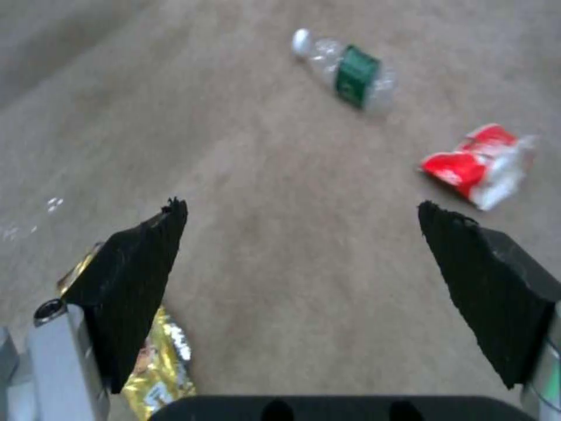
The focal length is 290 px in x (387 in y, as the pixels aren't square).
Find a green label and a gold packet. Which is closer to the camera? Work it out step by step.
Green label: at (359, 68), depth ≈ 43.9 cm
Gold packet: at (158, 380), depth ≈ 30.0 cm
Depths: 30.0 < 43.9
Closer to the camera: gold packet
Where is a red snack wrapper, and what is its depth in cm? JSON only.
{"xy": [488, 167], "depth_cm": 39.9}
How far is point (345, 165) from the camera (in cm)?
43.7
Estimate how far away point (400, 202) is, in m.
0.42
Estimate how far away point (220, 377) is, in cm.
31.9
